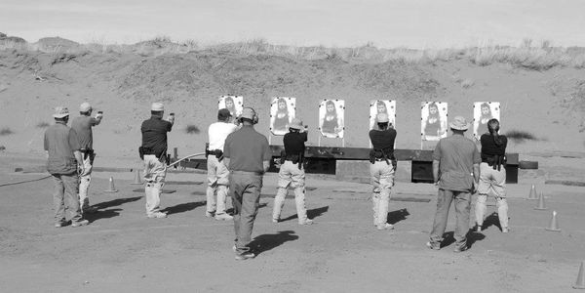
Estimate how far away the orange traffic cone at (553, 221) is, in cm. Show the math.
Endpoints: (556, 210), (549, 230)
Real size ≈ 35.2 cm
Apparent size = √((556 − 549)² + (230 − 210)²) = 21 px
Focal length ≈ 850 px
Distance = focal length × real size / apparent size = 850 × 35.2 / 21 = 1424.8 cm
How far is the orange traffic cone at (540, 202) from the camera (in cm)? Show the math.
Endpoints: (540, 192), (540, 209)
Real size ≈ 34.9 cm
Apparent size = 209 − 192 = 17 px
Distance = focal length × real size / apparent size = 850 × 34.9 / 17 = 1745.0 cm
